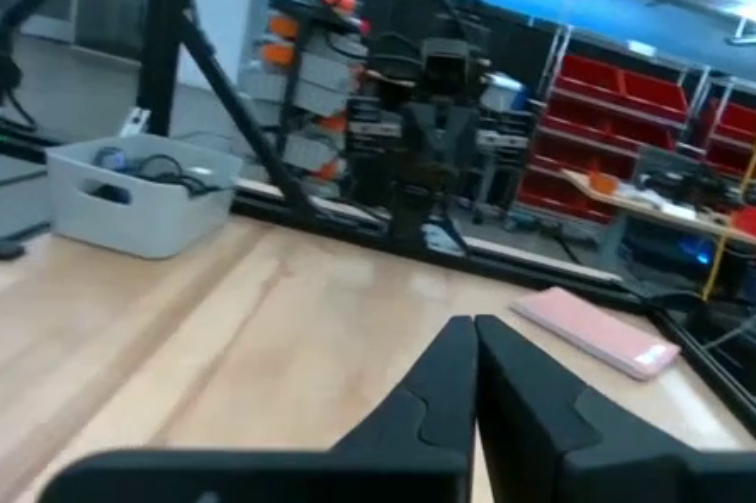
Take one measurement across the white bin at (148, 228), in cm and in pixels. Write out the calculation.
True size ≈ 19.3 cm
Edge pixels: (48, 171), (228, 216)
Apparent size = sqrt((228 - 48)^2 + (216 - 171)^2) = 186 px
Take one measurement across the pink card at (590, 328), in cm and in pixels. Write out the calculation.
True size ≈ 17.9 cm
Edge pixels: (525, 296), (666, 366)
Apparent size = sqrt((666 - 525)^2 + (366 - 296)^2) = 157 px
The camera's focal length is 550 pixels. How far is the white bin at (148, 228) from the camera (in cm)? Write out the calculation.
Distance = focal length * true size / apparent size = 550 * 19.3 / 186 = 57.1 cm
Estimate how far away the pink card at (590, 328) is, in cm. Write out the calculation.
Distance = focal length * true size / apparent size = 550 * 17.9 / 157 = 62.7 cm
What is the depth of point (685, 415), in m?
0.53
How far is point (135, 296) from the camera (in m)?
0.47
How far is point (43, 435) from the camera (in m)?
0.30
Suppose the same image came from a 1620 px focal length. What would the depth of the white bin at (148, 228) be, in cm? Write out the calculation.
Distance = focal length * true size / apparent size = 1620 * 19.3 / 186 = 168.1 cm
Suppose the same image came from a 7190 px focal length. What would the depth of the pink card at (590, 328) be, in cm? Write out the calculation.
Distance = focal length * true size / apparent size = 7190 * 17.9 / 157 = 819.8 cm
